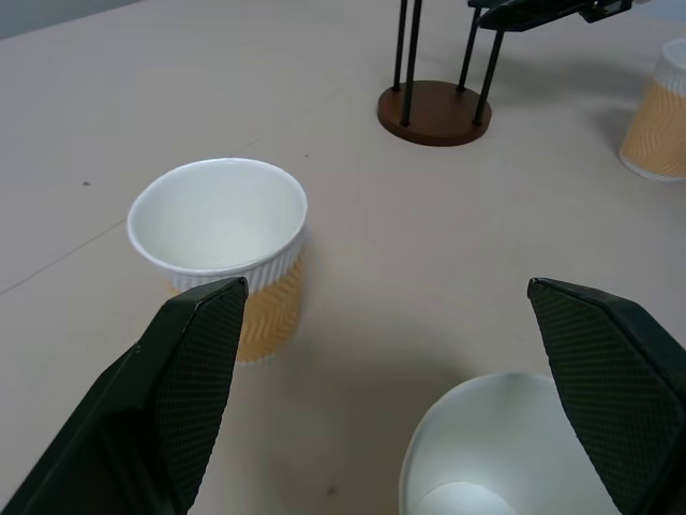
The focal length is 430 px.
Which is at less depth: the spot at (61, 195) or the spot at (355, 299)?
The spot at (355, 299)

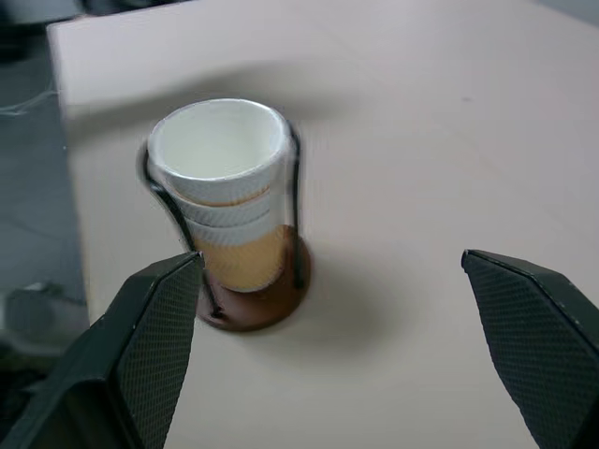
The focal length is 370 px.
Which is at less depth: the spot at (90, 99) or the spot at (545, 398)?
The spot at (545, 398)

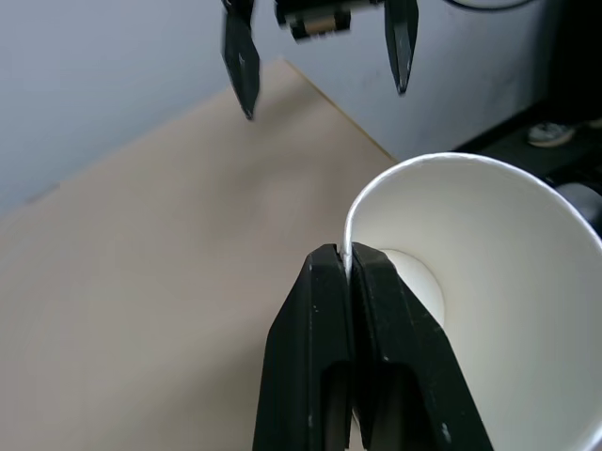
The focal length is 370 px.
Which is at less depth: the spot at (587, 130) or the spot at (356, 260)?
The spot at (356, 260)

